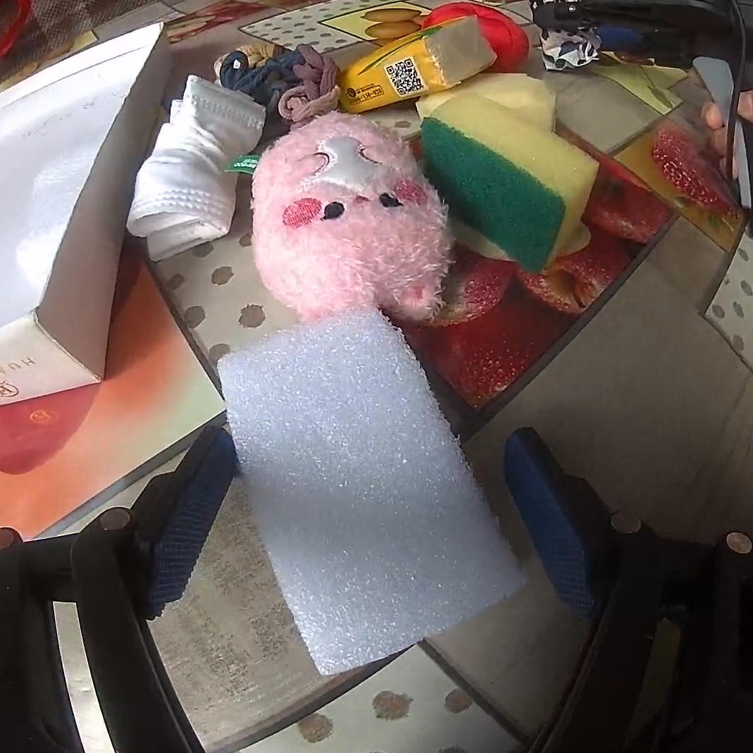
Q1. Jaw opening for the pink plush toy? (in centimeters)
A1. Around 5.8cm.

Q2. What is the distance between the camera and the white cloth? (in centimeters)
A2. Around 14.0cm.

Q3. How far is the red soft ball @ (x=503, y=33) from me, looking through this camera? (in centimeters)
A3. Around 19.6cm.

